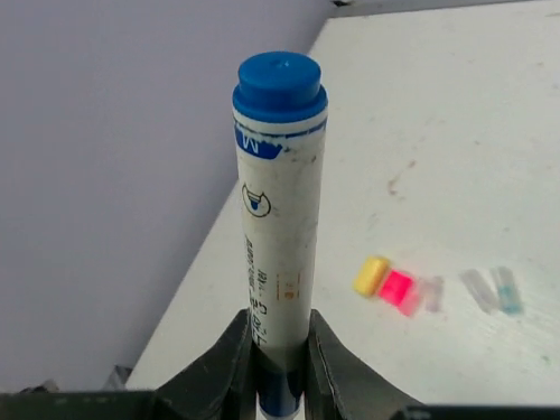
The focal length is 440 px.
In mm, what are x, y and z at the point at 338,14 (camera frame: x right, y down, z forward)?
(96, -317, 731)

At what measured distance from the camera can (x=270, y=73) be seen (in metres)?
0.07

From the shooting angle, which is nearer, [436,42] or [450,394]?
[450,394]

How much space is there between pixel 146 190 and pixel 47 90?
0.632ft

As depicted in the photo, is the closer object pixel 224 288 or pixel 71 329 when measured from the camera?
pixel 224 288

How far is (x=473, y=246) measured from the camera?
0.40 meters

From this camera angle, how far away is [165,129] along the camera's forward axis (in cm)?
68.7

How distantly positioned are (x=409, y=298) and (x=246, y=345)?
1.109ft

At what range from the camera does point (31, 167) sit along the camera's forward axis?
0.60m

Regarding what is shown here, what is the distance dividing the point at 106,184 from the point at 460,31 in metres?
0.52

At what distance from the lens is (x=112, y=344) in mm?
735

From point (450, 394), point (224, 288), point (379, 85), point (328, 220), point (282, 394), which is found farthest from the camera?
point (224, 288)

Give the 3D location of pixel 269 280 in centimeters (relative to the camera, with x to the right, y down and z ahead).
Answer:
(-0.2, 1.5, 9.3)

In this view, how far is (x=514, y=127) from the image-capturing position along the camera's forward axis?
16.48 inches

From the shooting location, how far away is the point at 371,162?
1.747 feet

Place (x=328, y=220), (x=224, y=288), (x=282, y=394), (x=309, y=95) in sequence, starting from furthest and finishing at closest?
(x=224, y=288) → (x=328, y=220) → (x=282, y=394) → (x=309, y=95)

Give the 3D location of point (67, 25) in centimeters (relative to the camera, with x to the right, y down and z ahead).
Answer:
(-27.4, -23.8, 58.3)

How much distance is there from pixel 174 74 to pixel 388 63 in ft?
1.02

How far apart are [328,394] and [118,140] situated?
25.31 inches

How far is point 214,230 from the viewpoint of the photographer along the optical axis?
0.72m

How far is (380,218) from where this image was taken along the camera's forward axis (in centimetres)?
48.5

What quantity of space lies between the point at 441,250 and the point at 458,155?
104mm

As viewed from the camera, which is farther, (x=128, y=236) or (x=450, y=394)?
(x=128, y=236)
